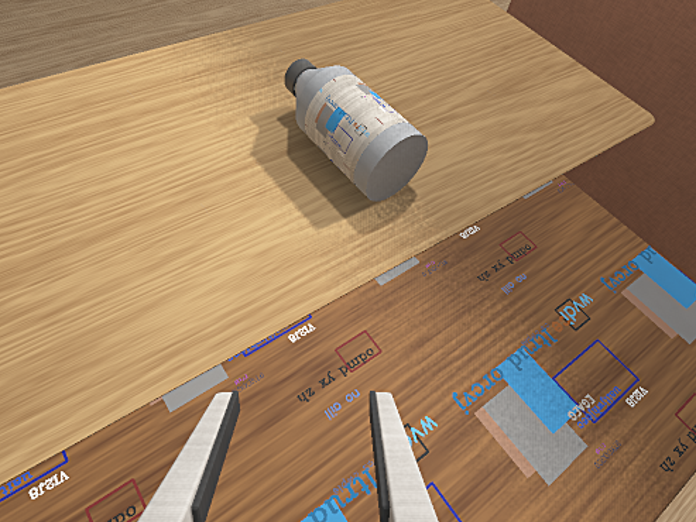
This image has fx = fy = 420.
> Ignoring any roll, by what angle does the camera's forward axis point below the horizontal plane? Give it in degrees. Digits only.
56
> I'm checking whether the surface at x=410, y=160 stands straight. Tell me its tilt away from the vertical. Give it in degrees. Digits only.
0
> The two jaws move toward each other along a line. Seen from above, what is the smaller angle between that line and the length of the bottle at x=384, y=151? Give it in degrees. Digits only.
53
